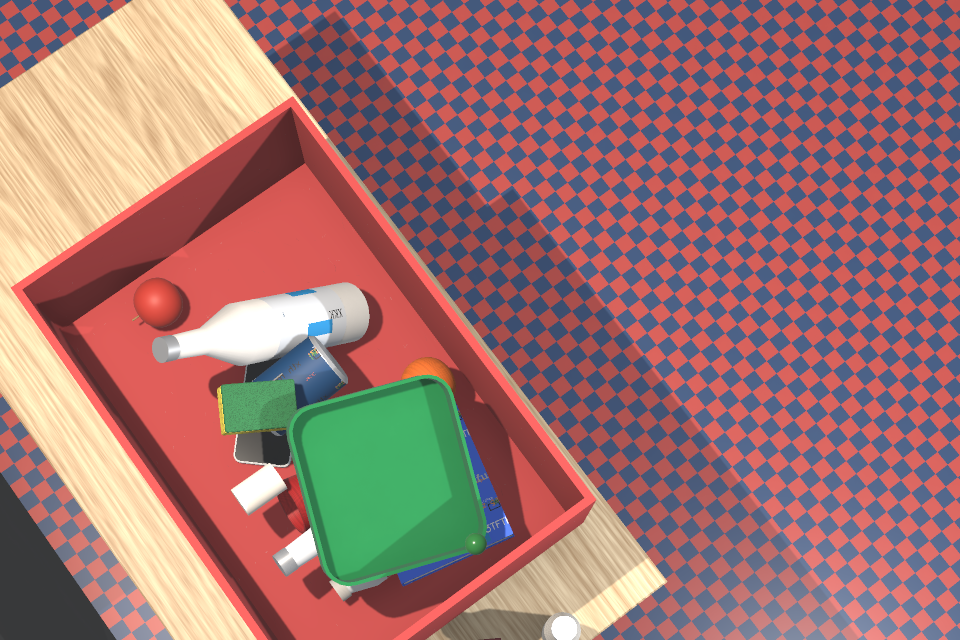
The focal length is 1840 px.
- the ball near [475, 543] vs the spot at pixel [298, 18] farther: The spot at pixel [298, 18]
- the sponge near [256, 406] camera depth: 7.0 ft
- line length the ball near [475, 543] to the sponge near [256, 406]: 1.0 ft
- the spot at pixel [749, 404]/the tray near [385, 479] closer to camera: The tray near [385, 479]
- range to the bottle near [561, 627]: 7.1 ft
